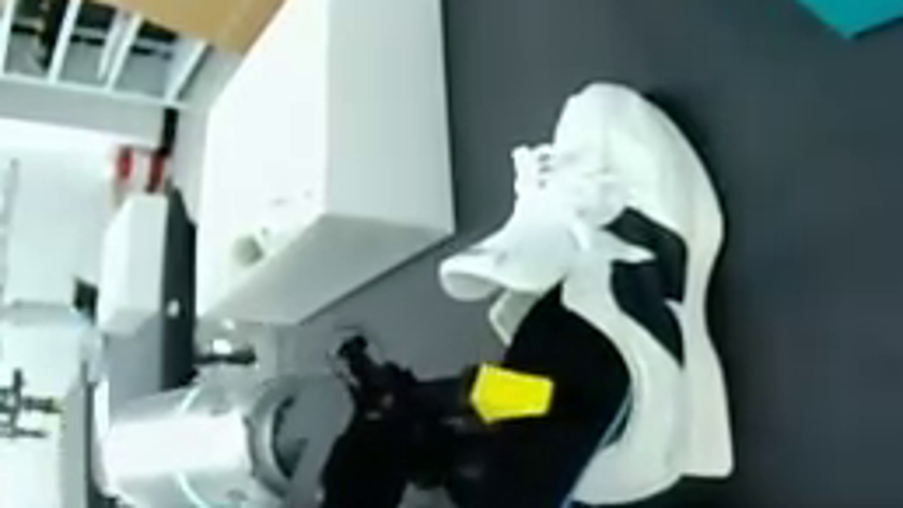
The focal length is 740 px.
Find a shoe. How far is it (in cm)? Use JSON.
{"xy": [621, 222], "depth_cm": 45.4}
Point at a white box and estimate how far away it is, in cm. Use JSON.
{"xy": [323, 138], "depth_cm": 61.4}
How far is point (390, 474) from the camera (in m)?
0.448
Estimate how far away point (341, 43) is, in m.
0.642
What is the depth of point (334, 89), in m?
0.628
